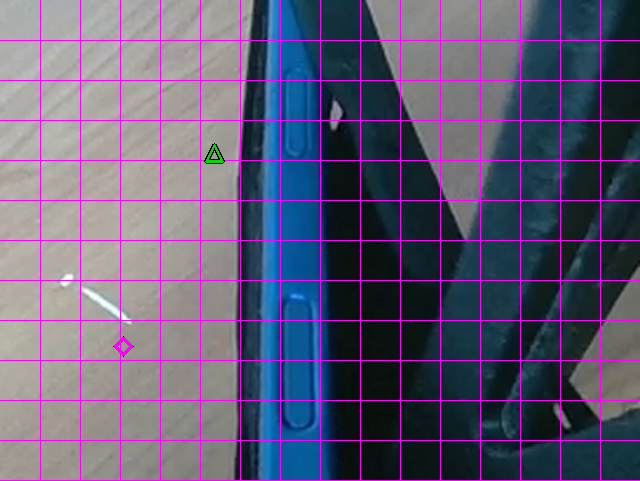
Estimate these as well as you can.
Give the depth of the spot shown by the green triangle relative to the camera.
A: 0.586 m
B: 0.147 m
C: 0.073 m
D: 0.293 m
D: 0.293 m
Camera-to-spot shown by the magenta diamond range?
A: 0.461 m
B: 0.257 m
B: 0.257 m
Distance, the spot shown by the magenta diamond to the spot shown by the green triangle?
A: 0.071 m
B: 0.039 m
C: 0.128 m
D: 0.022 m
A: 0.071 m
